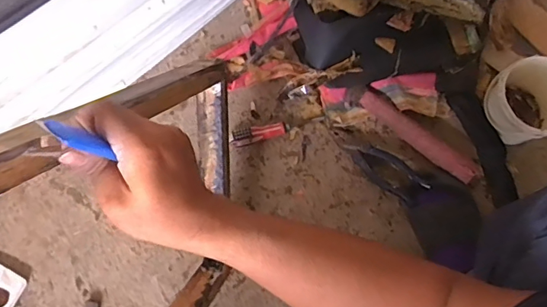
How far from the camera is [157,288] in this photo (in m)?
0.80

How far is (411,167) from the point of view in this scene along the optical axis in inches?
29.98

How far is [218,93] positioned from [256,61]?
0.661ft

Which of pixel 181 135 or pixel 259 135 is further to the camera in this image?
pixel 259 135

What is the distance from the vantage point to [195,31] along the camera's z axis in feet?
2.79

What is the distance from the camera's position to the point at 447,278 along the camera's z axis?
1.263 ft

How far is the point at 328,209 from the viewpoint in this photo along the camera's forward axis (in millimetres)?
791

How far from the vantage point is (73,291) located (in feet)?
2.65

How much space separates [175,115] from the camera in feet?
2.77

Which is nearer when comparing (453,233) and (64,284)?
(453,233)

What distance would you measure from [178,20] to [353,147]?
375 mm

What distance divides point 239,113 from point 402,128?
28.5cm

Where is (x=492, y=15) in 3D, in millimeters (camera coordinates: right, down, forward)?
(358, -227, 727)

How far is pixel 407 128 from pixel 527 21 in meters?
0.32

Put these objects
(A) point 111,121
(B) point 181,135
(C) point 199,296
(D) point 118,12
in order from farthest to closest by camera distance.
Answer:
(D) point 118,12 → (C) point 199,296 → (B) point 181,135 → (A) point 111,121

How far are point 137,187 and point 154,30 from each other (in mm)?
533

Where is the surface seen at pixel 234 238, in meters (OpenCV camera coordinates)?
(-0.030, 0.067, 0.373)

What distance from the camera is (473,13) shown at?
2.331 feet

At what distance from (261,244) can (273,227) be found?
0.068ft

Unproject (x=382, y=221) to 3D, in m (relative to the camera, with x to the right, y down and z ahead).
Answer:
(0.187, 0.116, 0.776)

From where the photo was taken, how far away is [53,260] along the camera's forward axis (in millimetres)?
820

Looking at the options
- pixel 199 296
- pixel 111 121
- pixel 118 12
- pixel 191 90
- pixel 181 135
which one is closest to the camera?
pixel 111 121

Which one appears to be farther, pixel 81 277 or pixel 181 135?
pixel 81 277
